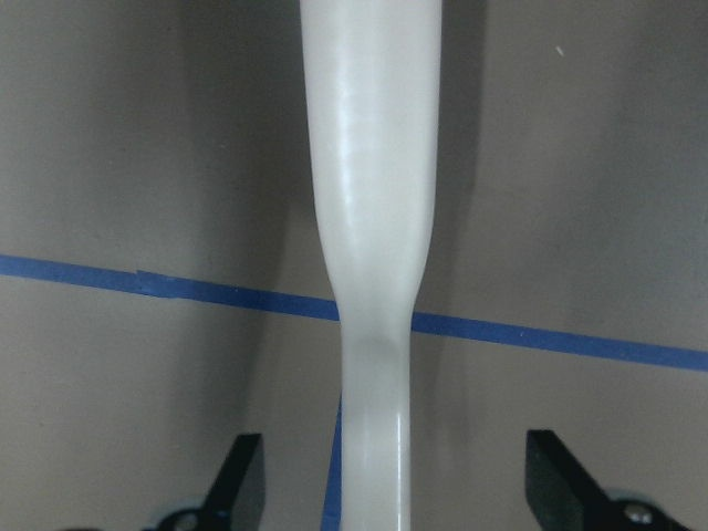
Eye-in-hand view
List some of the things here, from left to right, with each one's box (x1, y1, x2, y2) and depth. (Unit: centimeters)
- blue tape: [0, 254, 708, 372]; 22.5 cm
- white plastic bottle: [300, 0, 441, 531]; 13.7 cm
- blue tape: [321, 402, 342, 531]; 26.8 cm

